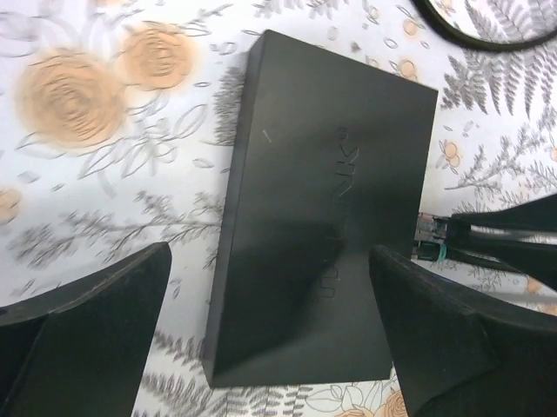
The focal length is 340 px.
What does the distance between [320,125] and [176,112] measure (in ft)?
0.220

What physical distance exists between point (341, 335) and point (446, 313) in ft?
0.308

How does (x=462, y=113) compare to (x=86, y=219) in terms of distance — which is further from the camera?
(x=462, y=113)

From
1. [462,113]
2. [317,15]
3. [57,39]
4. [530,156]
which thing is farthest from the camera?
[530,156]

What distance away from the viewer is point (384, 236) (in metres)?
0.174

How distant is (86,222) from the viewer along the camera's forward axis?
148 millimetres

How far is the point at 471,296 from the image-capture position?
89mm

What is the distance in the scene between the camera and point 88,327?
0.278 ft

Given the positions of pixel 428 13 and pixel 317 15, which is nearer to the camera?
pixel 317 15

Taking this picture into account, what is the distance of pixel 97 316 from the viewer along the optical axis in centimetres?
8.9

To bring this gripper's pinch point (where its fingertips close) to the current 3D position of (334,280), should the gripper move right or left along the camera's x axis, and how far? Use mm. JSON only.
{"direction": "right", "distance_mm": 32}

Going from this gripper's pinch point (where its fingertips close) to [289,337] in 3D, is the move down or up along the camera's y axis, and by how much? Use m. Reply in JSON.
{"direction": "down", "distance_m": 0.041}

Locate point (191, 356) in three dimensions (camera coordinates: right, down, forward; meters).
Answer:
(-0.040, 0.072, 0.170)

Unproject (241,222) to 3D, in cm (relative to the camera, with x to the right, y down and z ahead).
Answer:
(-1.3, 0.5, 14.7)

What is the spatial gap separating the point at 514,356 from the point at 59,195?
161mm

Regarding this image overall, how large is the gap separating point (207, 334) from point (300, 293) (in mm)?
49

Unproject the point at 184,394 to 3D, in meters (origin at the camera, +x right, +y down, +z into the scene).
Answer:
(-0.044, 0.092, 0.170)

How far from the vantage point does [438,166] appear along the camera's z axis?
21.6cm

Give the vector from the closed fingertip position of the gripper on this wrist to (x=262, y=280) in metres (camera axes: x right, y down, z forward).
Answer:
(-0.003, 0.013, 0.004)

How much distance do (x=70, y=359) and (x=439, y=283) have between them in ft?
0.322

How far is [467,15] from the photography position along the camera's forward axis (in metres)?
0.215

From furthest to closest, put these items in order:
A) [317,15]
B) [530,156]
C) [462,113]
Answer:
[530,156]
[462,113]
[317,15]

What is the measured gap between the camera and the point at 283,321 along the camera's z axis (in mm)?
158

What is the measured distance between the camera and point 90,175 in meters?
0.147

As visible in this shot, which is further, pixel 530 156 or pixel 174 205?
pixel 530 156

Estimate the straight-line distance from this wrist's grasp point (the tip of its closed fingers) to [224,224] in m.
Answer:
0.028

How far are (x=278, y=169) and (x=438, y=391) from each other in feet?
0.326
